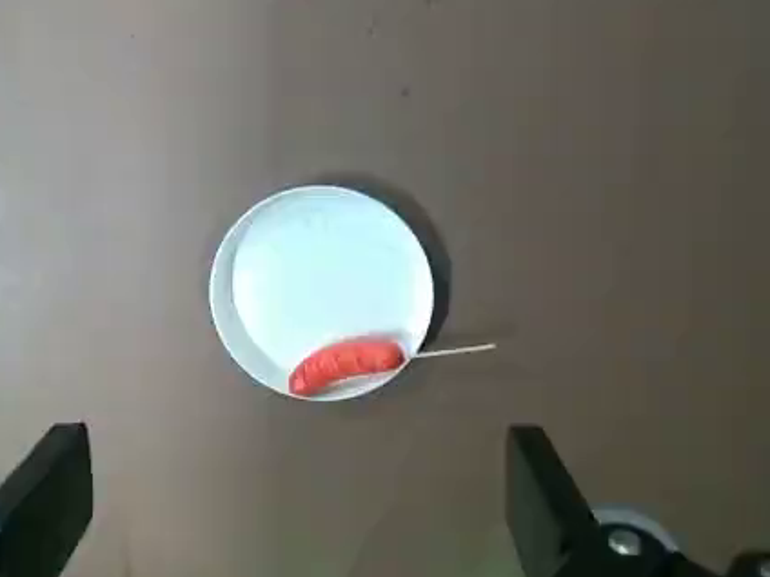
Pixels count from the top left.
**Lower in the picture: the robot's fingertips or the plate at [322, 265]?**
the robot's fingertips

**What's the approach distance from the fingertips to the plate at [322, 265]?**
approx. 16.8 inches

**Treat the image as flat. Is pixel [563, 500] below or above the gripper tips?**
below

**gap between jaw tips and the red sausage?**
approx. 16.8 inches

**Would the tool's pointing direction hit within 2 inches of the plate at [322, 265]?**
no

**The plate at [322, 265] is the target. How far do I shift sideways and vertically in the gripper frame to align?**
0.4 inches left, 2.4 inches down

